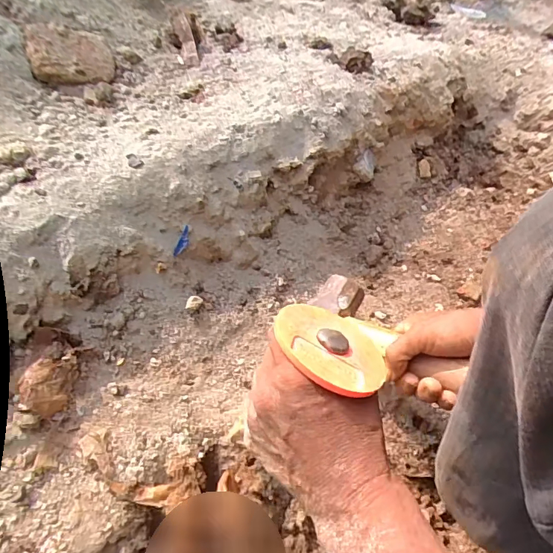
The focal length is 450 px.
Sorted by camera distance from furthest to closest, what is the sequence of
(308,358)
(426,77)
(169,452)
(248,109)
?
(426,77) > (248,109) > (169,452) > (308,358)

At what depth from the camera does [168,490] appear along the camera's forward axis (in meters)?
0.400

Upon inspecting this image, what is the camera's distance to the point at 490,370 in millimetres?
252

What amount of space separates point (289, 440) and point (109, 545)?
22.9 cm

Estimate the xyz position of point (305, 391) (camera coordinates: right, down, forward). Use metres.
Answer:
(0.017, 0.066, 0.259)

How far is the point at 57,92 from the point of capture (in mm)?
582

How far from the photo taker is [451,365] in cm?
40.5

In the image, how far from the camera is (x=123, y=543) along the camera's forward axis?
0.386 m

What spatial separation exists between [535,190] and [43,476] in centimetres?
85.7

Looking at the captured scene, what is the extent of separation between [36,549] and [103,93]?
513 millimetres

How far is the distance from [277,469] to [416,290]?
0.435 metres

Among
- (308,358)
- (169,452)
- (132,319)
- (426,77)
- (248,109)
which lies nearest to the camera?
(308,358)

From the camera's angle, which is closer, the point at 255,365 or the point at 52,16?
the point at 255,365

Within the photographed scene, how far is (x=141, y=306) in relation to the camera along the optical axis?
0.487 meters

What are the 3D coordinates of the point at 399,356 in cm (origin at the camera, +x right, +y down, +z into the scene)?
(11.2, 7.3, 41.2)

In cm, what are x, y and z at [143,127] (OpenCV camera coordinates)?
(-16.3, -18.3, 55.4)

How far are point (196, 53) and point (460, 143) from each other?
50.0 centimetres

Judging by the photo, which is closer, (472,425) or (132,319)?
(472,425)

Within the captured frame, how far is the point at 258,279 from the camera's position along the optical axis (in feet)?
1.889

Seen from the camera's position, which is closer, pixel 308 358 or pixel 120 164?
pixel 308 358

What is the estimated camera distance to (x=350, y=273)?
0.651m

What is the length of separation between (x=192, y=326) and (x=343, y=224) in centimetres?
28.9

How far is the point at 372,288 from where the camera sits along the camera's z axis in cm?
63.1
